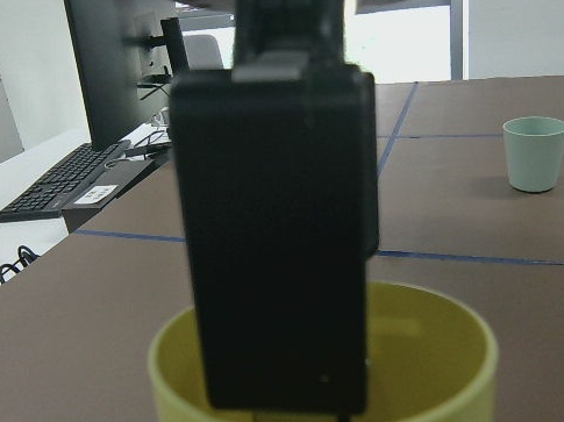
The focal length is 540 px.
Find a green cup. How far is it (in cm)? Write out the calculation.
Location: (533, 140)
Opposite edges: (535, 116), (535, 192)
Apparent size = 192 - 116 = 76 px
Real size ~ 10.4 cm
Depth = focal length * real size / apparent size = 540 * 10.4 / 76 = 73.9 cm
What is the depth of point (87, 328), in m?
0.563
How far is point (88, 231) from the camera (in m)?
0.773
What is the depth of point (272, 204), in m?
0.100
